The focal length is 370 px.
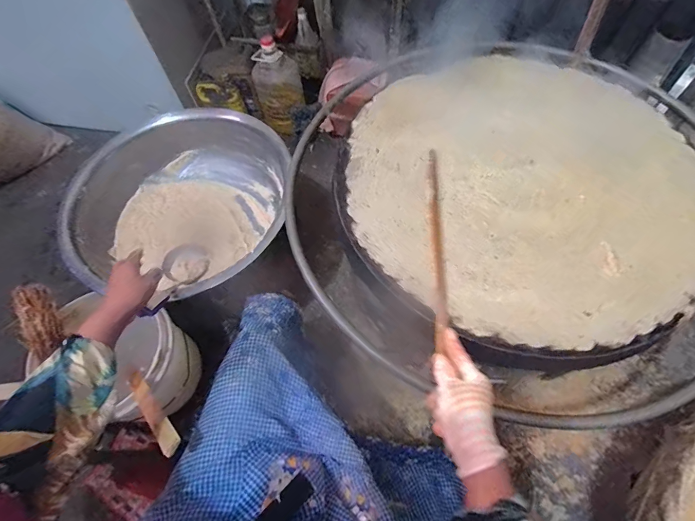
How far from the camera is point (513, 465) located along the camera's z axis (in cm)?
91.3

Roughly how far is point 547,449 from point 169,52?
1710 mm

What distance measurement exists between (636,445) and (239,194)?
1.203 meters

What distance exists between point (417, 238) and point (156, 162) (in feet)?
2.773

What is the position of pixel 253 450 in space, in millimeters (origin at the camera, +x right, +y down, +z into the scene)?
(-130, 263, 517)

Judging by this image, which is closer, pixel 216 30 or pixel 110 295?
pixel 110 295

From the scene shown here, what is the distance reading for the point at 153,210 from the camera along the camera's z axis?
1002 mm

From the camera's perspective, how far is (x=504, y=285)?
0.567 meters

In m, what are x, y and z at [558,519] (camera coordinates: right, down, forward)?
(0.487, 0.600, 0.864)

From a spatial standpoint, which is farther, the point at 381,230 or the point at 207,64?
the point at 207,64

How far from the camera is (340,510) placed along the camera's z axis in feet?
1.698

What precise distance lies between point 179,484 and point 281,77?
4.010 ft

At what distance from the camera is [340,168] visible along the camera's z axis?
67.5 cm

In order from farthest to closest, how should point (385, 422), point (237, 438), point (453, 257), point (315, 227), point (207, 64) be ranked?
1. point (207, 64)
2. point (315, 227)
3. point (385, 422)
4. point (453, 257)
5. point (237, 438)

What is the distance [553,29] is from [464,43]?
0.265 m

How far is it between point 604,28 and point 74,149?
2086mm

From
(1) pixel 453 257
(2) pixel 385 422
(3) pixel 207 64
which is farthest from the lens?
(3) pixel 207 64

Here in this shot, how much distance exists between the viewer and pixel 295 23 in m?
1.264

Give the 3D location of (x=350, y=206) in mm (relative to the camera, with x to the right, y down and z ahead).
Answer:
(6, -92, 635)

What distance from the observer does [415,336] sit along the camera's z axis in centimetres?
76.6

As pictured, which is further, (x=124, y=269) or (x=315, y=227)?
(x=315, y=227)

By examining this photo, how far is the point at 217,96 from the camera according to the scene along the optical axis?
1378 millimetres

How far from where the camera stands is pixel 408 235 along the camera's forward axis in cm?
60.7
